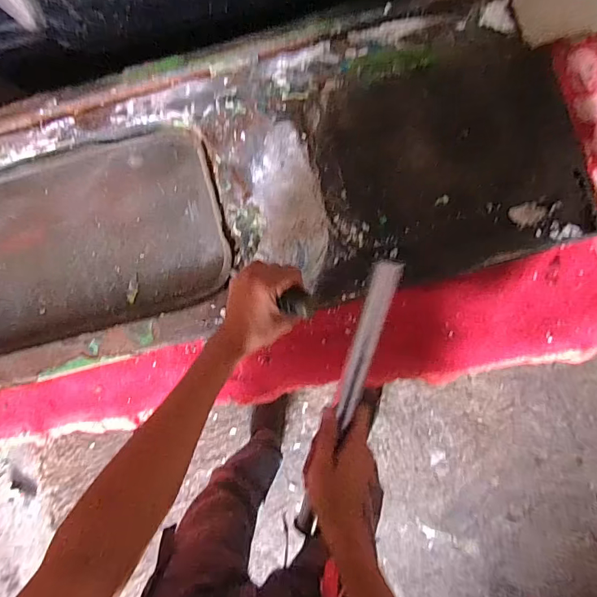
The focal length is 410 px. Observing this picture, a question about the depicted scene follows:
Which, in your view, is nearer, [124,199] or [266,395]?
[124,199]

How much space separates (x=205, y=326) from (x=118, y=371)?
170 millimetres

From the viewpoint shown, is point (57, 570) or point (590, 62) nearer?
point (57, 570)

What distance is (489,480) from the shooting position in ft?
4.23

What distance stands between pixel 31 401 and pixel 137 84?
19.52 inches

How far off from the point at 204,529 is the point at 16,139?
67.4 cm

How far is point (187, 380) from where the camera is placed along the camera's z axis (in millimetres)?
446

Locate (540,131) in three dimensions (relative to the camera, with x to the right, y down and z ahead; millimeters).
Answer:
(315, -223, 562)

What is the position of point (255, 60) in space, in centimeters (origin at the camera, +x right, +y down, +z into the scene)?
(-6.1, -32.8, 54.2)

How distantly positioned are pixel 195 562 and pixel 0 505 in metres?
1.11

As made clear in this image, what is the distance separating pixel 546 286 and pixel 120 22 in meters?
0.69

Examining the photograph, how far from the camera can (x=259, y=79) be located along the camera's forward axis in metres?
0.55

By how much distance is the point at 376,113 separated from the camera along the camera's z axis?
561mm

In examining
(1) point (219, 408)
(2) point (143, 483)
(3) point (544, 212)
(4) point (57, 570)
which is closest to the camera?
(4) point (57, 570)

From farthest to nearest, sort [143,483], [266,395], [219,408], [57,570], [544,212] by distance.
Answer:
[219,408] > [266,395] > [544,212] > [143,483] > [57,570]

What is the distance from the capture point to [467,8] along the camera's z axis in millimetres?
551

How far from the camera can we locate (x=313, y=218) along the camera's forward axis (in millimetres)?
557

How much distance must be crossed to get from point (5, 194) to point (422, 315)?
2.058 ft

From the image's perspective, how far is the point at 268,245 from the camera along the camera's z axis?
1.814 feet

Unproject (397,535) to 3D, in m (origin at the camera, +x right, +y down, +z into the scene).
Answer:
(0.279, 0.684, 1.282)

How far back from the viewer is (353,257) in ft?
1.83

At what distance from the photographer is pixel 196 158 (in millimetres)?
560

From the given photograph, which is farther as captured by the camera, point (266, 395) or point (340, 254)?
point (266, 395)
